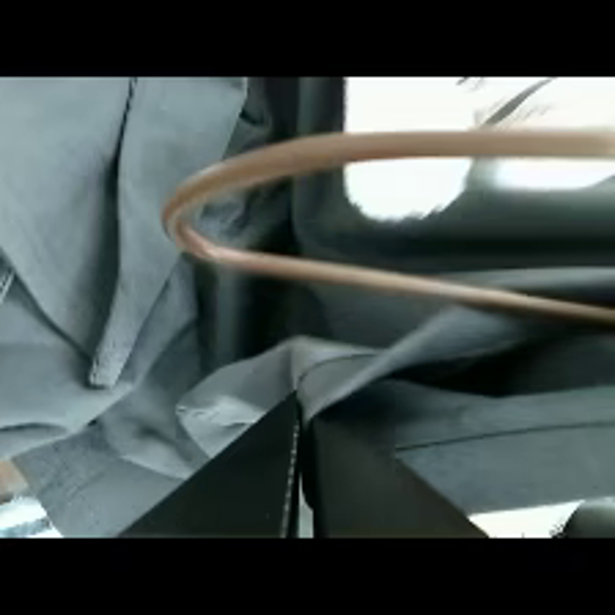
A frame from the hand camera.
How far from the camera would you say the spot at pixel (207, 273) is? Use inches. 12.9 inches
please estimate depth for the spot at pixel (240, 201)
Use inches. 13.1 inches
Need depth of the spot at pixel (37, 292) from the camera. Use inches. 11.0 inches
